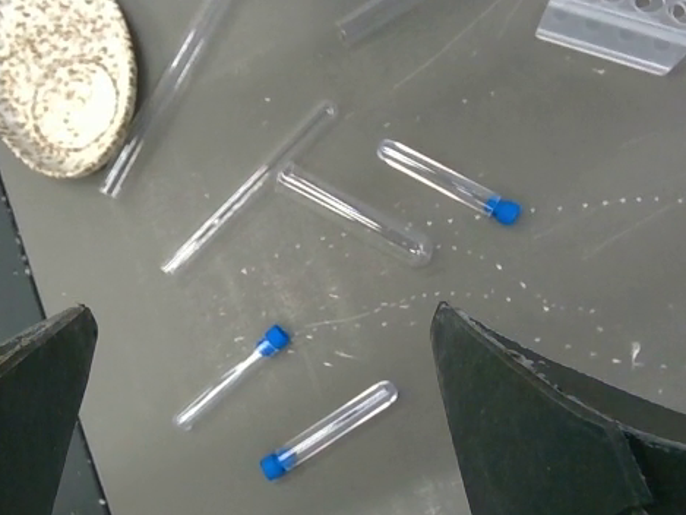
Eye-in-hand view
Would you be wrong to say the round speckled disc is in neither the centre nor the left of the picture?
yes
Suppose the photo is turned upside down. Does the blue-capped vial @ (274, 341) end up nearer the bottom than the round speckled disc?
no
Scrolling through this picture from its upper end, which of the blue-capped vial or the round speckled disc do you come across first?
the round speckled disc
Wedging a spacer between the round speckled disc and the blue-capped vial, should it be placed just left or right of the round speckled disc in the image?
right
